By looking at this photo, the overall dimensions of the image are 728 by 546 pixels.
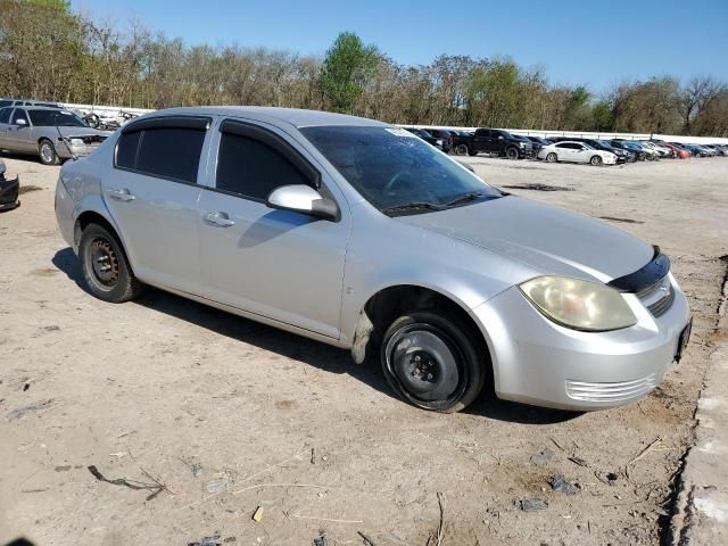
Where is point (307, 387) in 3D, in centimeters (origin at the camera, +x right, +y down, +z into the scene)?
(-36, 73, 399)

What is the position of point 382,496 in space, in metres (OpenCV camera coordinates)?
(0.09, 1.03, 2.89)

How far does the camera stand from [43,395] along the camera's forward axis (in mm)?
3748

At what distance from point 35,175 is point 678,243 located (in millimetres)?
13070

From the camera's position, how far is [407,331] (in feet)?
11.9

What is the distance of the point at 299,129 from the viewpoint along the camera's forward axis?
411cm

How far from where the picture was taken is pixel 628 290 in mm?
3254

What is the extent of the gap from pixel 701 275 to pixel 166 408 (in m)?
6.59

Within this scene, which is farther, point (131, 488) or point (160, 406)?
point (160, 406)

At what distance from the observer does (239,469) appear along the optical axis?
3.06m

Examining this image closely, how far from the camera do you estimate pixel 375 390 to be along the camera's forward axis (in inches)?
157

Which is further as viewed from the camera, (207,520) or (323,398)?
(323,398)

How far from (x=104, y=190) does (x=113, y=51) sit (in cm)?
5400

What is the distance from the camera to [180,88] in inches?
2320

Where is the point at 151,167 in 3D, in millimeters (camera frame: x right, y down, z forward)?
(-1626, -807, 4805)

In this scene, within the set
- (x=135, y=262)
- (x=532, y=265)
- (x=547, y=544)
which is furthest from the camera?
(x=135, y=262)

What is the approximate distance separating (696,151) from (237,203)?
6231cm

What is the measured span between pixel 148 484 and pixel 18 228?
6926 mm

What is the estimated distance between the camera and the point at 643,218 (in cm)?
1291

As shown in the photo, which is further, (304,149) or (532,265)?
(304,149)

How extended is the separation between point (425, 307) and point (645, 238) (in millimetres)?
8081

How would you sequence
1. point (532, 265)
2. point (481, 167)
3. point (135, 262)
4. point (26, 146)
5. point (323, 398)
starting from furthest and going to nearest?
point (481, 167) > point (26, 146) > point (135, 262) > point (323, 398) > point (532, 265)

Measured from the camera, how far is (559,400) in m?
3.25
